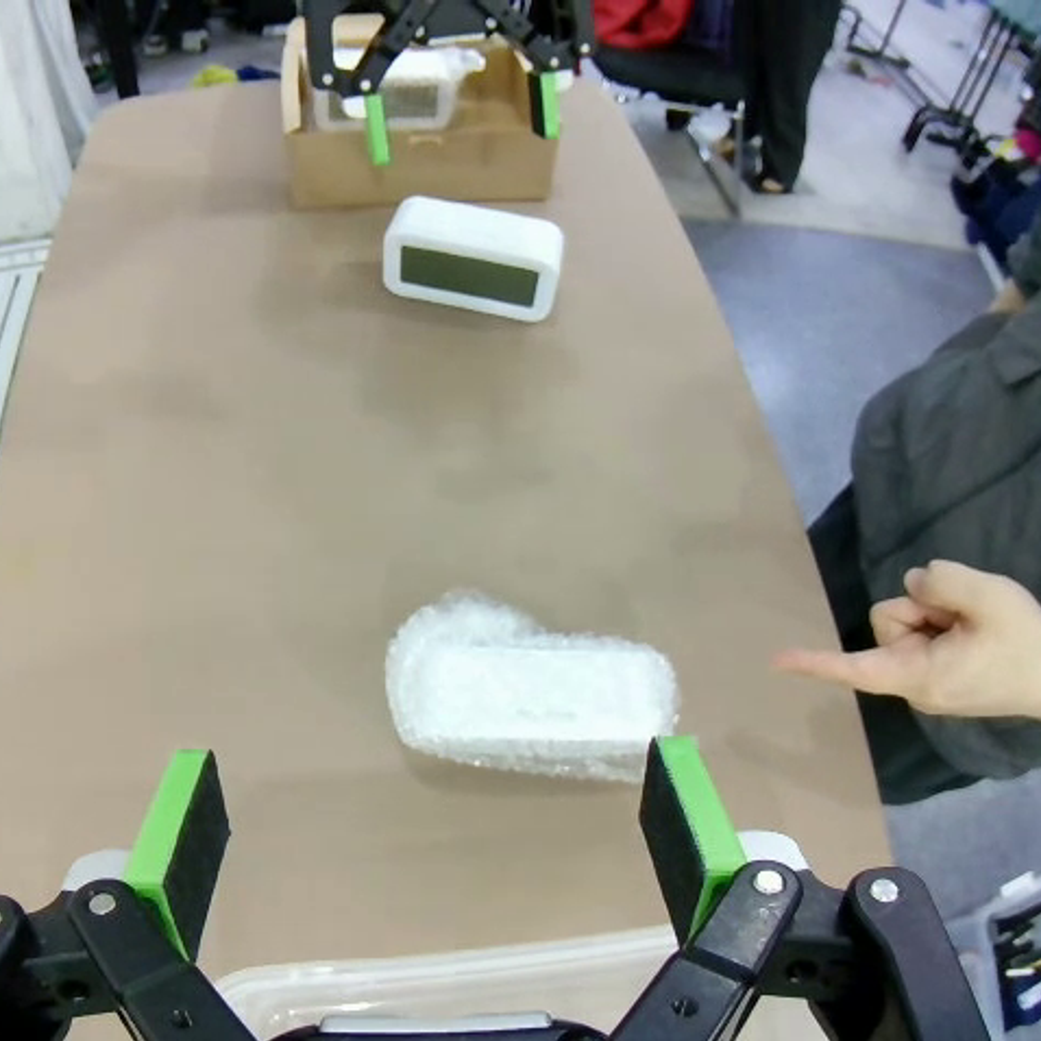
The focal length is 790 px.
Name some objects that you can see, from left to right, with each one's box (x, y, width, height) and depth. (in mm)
- brown cardboard box: [281, 15, 277, 194], 641 mm
- white digital clock: [383, 196, 181, 126], 572 mm
- bubble wrap package: [385, 592, 292, 192], 394 mm
- black chair: [595, 2, 154, 216], 1805 mm

